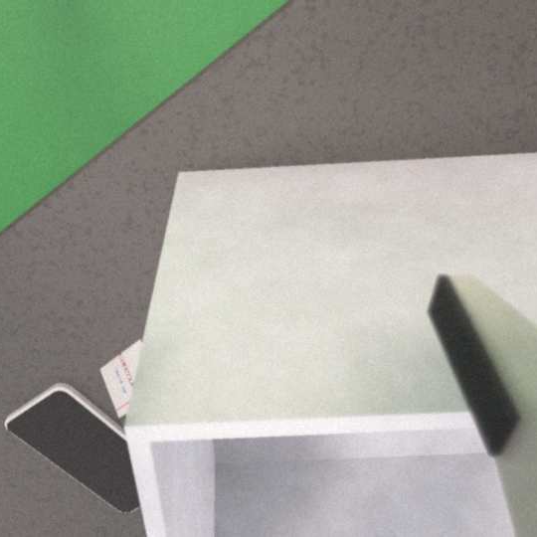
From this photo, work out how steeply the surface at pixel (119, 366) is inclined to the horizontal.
48°

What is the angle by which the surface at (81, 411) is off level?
1°

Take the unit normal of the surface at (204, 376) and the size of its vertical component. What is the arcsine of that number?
0°

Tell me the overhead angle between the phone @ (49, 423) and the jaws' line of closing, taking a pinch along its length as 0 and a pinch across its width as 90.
55°

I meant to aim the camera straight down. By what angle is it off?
30°

